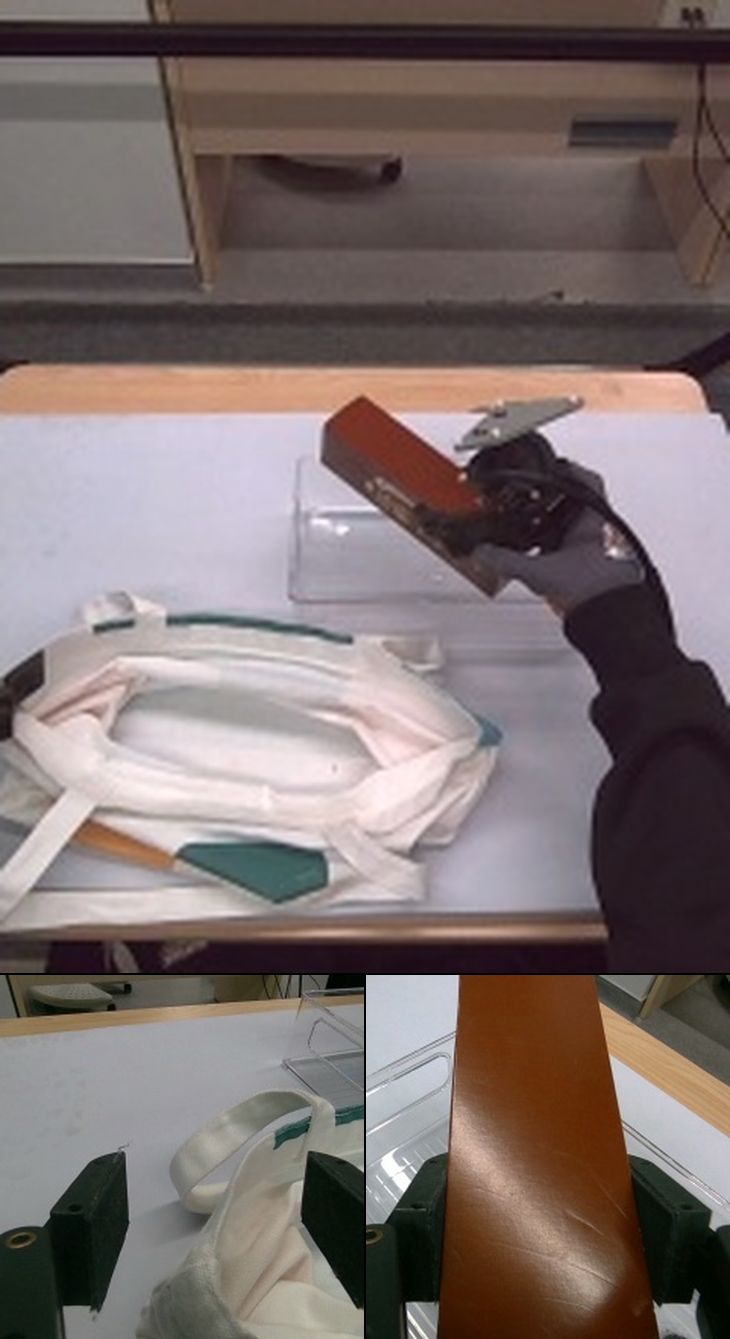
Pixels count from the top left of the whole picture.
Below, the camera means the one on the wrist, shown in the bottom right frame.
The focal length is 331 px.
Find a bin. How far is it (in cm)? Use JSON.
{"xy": [374, 1127], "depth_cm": 25.8}
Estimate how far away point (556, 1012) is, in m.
0.11
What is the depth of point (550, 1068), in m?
0.10
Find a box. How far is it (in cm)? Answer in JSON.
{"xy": [530, 1127], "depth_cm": 8.9}
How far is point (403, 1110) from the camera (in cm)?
26.8
